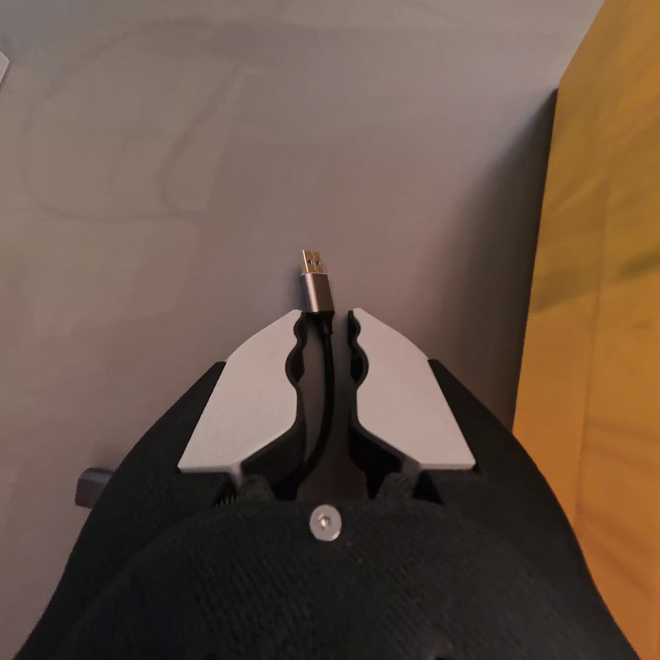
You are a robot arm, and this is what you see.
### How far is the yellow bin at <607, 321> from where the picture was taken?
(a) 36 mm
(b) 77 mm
(b)

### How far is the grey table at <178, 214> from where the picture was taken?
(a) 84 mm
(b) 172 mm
(b)

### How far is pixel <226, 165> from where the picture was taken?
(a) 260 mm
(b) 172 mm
(b)

